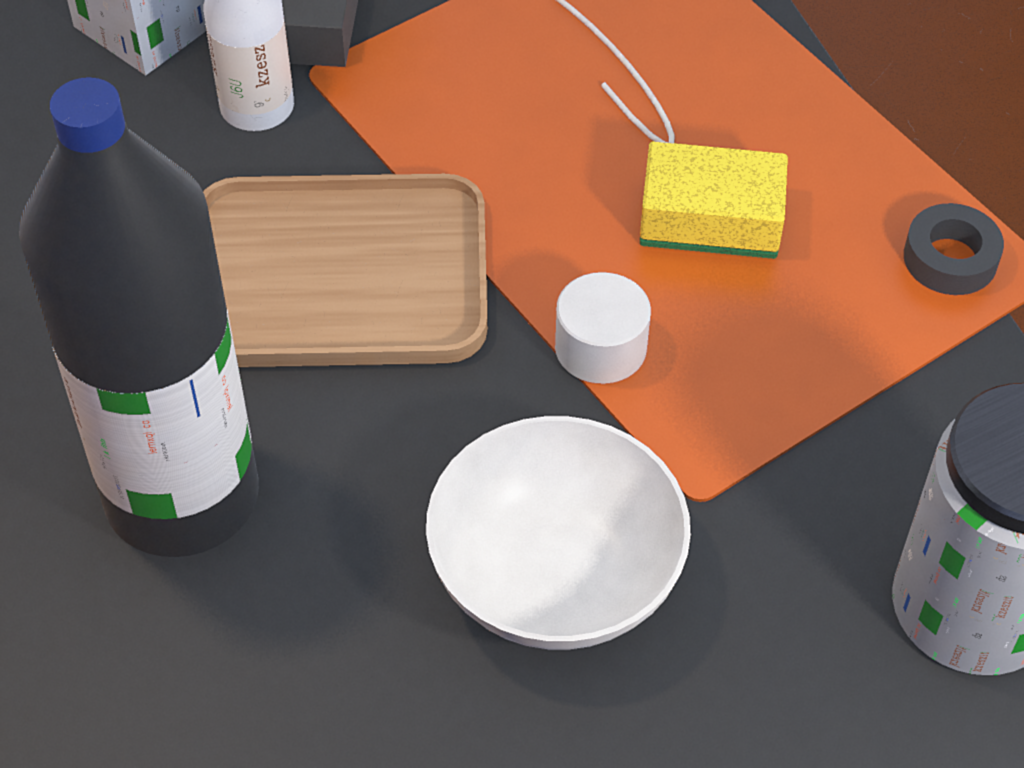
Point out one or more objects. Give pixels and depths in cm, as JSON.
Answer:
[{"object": "bowl", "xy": [558, 531], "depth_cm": 106.2}, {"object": "bottle", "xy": [140, 329], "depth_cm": 89.2}]

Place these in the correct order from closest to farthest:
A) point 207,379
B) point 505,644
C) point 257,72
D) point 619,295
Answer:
point 207,379
point 505,644
point 619,295
point 257,72

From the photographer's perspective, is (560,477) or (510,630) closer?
(510,630)

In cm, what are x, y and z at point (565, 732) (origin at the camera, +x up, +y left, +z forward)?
(-18.2, -2.8, 99.4)

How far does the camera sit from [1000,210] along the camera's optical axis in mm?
2352

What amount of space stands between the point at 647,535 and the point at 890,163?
33.5cm

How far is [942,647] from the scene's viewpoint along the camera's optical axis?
1001 millimetres

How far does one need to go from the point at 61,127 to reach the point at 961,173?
1.743 m

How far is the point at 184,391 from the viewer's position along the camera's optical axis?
942 millimetres

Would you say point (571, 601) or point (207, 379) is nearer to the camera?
point (207, 379)

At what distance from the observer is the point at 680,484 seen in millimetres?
1082

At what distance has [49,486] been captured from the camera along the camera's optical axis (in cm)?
108.2

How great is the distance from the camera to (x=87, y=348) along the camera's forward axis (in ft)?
2.968

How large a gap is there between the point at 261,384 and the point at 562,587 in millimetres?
224

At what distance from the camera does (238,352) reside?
1120mm

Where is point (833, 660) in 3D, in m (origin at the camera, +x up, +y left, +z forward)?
(-0.148, -0.172, 1.020)

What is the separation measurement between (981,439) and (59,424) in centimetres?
52.4

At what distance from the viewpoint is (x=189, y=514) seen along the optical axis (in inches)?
40.31
